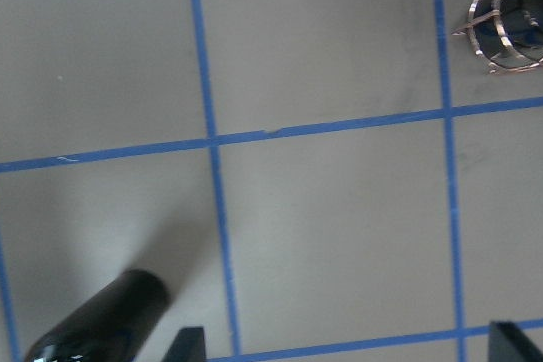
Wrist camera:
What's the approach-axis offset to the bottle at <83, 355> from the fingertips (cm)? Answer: 16.5 cm
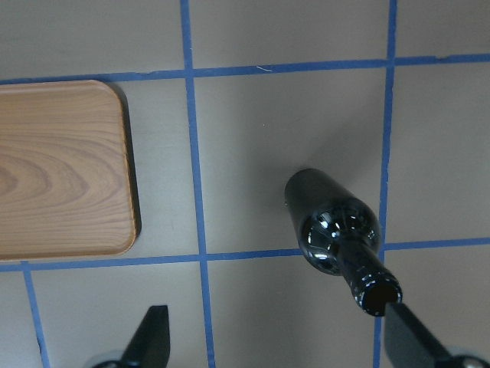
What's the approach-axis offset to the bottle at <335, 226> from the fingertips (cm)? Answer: 13.4 cm
